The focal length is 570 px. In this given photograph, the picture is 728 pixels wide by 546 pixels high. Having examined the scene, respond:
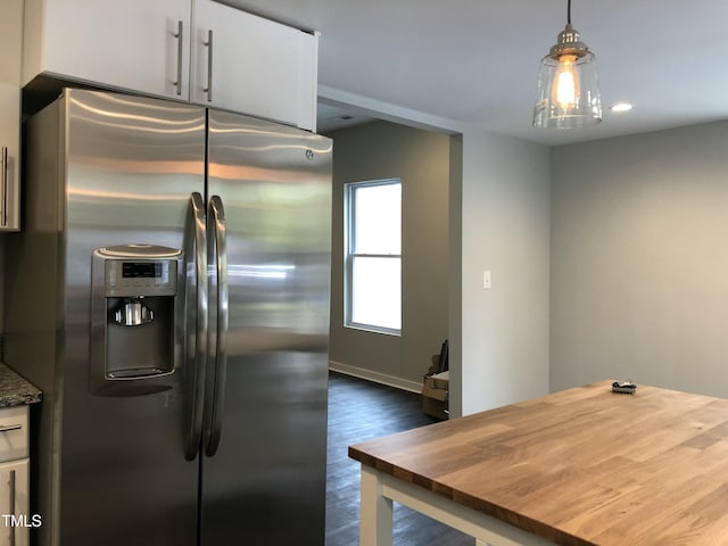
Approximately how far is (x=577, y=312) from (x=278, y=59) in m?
3.22

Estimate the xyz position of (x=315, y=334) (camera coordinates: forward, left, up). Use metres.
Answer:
(2.18, 0.19, -0.24)

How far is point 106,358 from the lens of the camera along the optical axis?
1684mm

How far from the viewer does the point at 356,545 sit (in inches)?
101

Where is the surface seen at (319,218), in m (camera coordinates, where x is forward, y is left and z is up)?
(2.18, 0.17, 0.21)

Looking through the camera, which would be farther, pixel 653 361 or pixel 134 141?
pixel 653 361

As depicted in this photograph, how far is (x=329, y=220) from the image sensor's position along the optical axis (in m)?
2.20

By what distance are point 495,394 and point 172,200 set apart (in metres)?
2.99

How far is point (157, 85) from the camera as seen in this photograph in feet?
6.27

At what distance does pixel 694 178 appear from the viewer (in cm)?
385

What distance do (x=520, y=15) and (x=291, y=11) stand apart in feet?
2.86

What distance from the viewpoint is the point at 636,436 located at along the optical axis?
157 centimetres

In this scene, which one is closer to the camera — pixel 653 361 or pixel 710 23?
pixel 710 23

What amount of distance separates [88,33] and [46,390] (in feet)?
3.64

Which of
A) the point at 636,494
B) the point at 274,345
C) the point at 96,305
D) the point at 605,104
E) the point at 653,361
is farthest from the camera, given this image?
the point at 653,361

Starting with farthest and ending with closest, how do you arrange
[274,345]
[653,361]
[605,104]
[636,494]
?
[653,361]
[605,104]
[274,345]
[636,494]

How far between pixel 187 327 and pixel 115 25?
993 millimetres

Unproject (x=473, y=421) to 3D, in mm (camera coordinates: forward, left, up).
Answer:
(1696, -328, -444)

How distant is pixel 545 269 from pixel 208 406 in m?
3.40

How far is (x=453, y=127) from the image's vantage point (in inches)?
151

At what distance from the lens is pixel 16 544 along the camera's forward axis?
1.71m

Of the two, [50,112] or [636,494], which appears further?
[50,112]

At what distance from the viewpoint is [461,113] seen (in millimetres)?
3594
